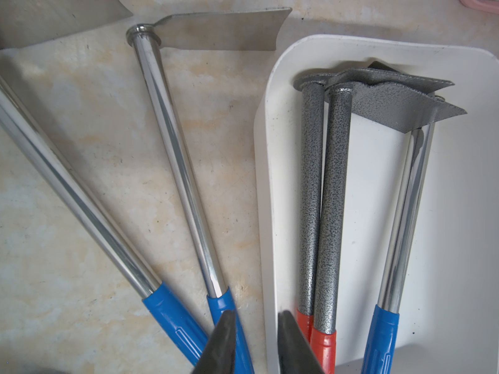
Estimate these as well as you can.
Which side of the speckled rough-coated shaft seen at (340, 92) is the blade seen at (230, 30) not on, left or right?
Right

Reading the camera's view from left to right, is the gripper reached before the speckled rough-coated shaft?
Yes

